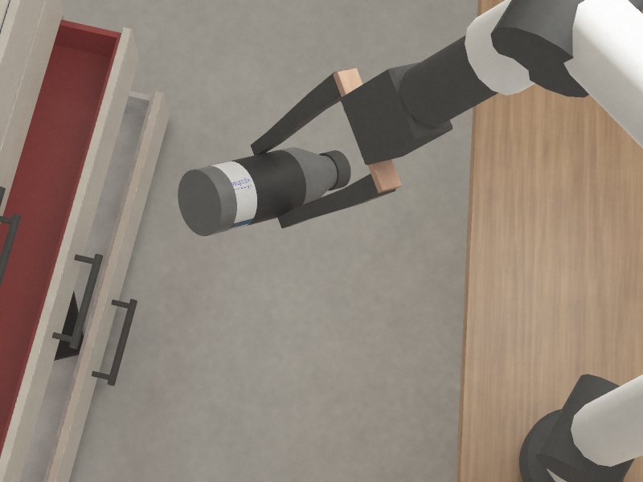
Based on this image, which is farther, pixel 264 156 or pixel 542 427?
pixel 542 427

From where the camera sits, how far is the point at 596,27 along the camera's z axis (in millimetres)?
1042

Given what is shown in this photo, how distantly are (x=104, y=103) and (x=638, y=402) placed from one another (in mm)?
1228

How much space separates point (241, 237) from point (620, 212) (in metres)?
1.023

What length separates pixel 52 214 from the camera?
239.2cm

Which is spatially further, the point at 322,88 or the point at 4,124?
the point at 4,124

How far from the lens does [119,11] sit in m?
2.732

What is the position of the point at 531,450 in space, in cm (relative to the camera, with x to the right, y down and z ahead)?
(19.1, 19.0, 160.2)

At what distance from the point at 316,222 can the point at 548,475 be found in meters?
1.096

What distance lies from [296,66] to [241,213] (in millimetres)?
1440

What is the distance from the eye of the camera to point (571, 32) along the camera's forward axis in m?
1.053

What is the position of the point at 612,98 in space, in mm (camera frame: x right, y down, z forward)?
(169, -83, 1026)

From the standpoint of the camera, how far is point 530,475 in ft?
5.237

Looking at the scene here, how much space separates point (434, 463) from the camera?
2.547 metres

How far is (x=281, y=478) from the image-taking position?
2541 mm

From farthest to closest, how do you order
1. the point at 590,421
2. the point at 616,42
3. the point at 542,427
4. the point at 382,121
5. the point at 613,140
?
the point at 613,140
the point at 542,427
the point at 590,421
the point at 382,121
the point at 616,42

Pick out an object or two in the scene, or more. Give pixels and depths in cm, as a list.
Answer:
- bottle [257,188]: 129.8 cm

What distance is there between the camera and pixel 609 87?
1.026 m
